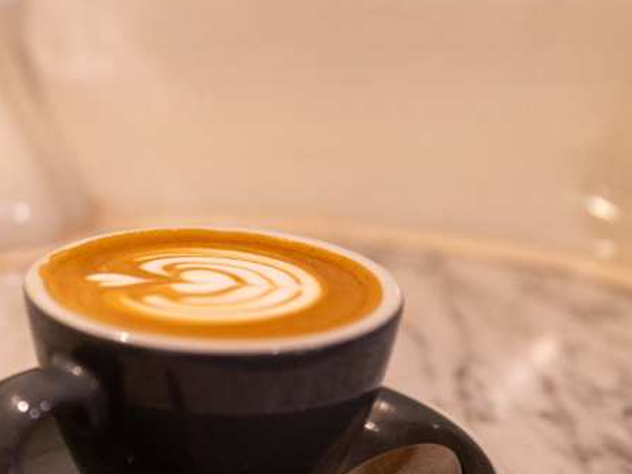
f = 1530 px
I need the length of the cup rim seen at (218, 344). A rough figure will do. Probably 0.09 meters.
